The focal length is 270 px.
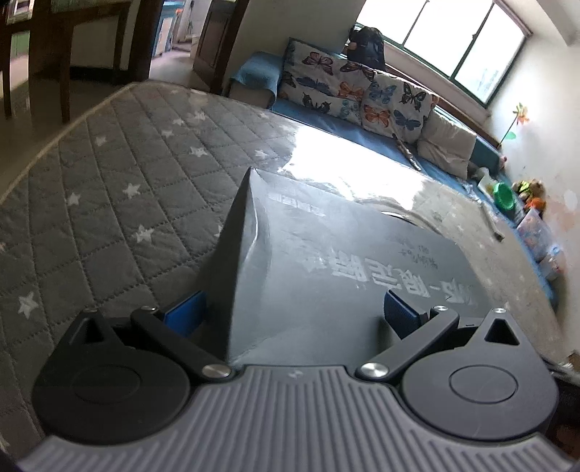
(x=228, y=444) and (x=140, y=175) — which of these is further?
(x=140, y=175)

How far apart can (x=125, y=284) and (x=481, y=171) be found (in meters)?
2.818

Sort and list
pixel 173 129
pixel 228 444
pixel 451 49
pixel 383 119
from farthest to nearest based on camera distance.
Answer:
pixel 451 49 → pixel 383 119 → pixel 173 129 → pixel 228 444

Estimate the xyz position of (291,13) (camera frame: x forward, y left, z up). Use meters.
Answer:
(1.654, 0.028, 1.732)

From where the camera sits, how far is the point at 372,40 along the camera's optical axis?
162.6cm

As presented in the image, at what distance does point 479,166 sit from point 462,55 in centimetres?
141.8

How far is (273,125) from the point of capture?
0.512 meters

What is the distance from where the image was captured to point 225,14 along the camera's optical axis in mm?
2003

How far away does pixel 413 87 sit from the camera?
1.682m

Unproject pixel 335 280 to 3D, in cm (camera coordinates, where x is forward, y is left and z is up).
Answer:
(15.9, -2.5, -3.0)

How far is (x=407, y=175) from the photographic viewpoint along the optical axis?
23.78 inches

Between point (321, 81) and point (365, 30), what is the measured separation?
66.4 cm

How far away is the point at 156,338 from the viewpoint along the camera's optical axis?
7.1 cm

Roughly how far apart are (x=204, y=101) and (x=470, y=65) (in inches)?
132.60

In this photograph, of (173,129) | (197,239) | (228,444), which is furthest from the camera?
(173,129)

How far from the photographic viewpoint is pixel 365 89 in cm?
167.8

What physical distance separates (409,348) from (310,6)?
2392 millimetres

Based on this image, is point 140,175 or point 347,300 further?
point 140,175

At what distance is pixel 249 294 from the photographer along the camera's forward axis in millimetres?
129

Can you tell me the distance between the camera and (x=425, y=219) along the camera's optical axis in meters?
0.491

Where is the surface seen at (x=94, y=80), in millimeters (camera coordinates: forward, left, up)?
(1802, 1977, 1471)

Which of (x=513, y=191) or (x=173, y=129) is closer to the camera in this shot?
(x=173, y=129)

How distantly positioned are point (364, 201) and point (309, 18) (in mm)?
2073
